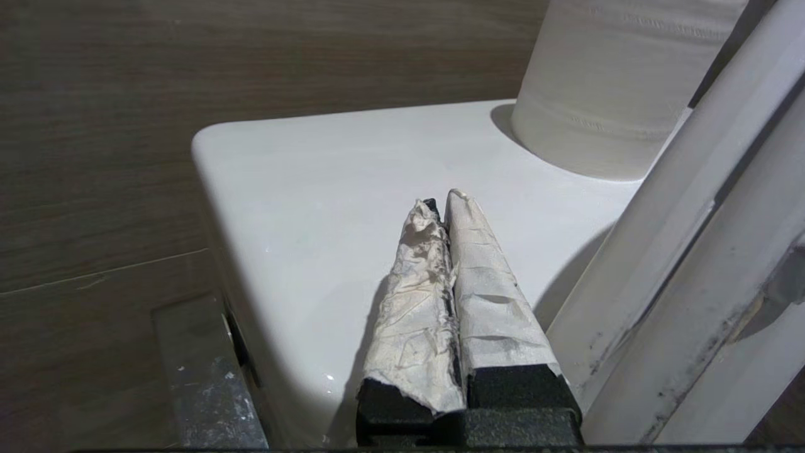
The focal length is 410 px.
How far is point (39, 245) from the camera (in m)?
0.285
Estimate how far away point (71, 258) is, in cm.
30.2
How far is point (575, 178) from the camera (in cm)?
21.9
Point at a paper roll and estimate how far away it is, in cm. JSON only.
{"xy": [616, 82], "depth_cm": 19.9}
